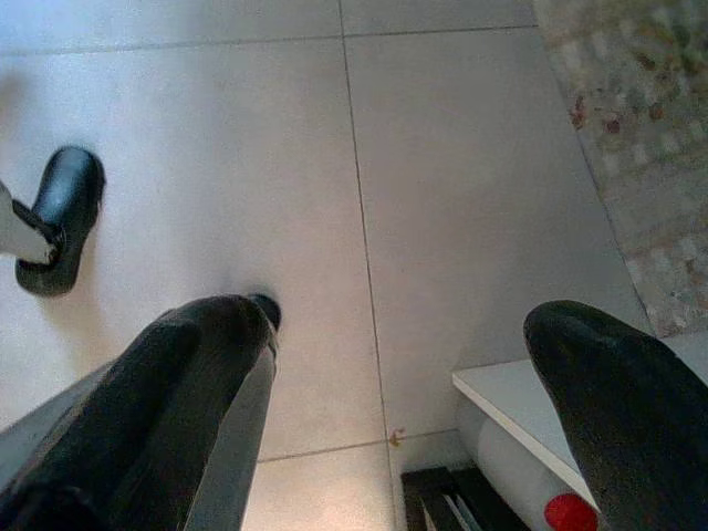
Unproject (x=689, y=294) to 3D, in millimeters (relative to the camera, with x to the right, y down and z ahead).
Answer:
(522, 53, 691)

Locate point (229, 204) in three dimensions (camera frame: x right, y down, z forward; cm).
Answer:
(-16.3, -7.4, 58.6)

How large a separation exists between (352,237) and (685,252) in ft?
1.697

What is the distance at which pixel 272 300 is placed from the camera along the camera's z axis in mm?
603

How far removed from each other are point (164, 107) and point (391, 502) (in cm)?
63.6

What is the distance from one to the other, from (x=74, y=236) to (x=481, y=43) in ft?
1.943

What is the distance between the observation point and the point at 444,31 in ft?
1.966

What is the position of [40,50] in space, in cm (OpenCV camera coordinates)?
(-38.3, -25.7, 54.5)

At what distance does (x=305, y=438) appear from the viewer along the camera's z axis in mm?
629

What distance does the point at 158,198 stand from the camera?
1.896 feet

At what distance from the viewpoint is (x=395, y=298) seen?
61.6 cm

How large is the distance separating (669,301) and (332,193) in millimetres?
548

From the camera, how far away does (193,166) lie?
1.894ft

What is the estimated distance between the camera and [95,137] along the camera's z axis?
0.563 m

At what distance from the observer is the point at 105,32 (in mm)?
550

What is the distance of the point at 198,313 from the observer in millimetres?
79

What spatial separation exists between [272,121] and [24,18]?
0.314m

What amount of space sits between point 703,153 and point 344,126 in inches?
21.44
